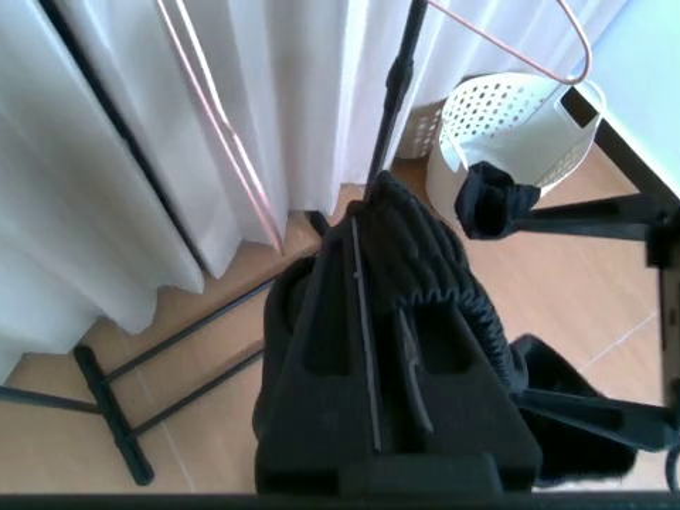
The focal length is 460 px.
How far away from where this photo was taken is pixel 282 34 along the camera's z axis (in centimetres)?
68.7

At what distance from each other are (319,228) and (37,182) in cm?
78.9

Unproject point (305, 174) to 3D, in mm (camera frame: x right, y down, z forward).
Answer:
(-87, -199, 1148)

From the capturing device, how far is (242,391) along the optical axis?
1193mm

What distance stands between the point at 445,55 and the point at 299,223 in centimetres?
61.4

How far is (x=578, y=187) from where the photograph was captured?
1516mm

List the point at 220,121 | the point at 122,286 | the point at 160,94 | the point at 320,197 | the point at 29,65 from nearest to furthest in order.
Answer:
the point at 29,65 < the point at 160,94 < the point at 220,121 < the point at 122,286 < the point at 320,197

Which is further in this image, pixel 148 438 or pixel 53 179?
pixel 148 438

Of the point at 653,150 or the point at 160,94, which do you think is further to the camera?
the point at 653,150

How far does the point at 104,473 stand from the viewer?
3.580 feet

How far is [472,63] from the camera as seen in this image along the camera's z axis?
1.191m

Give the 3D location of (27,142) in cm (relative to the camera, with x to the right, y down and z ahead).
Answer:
(-43.5, -15.7, 63.1)

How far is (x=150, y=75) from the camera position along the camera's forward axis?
60.4 cm

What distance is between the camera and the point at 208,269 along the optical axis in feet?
3.967

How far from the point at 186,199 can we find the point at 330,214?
22.24 inches

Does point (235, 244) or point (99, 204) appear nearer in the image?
point (99, 204)

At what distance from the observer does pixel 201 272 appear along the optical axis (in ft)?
4.287

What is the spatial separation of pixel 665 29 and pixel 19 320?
1.718 metres

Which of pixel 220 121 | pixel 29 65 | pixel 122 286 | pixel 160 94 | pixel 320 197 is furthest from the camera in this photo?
pixel 320 197

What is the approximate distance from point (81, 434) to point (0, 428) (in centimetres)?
19.9

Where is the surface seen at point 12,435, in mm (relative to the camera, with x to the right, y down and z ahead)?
(-805, 444, 1110)

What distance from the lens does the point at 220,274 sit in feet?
4.158

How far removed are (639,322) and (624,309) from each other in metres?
0.054
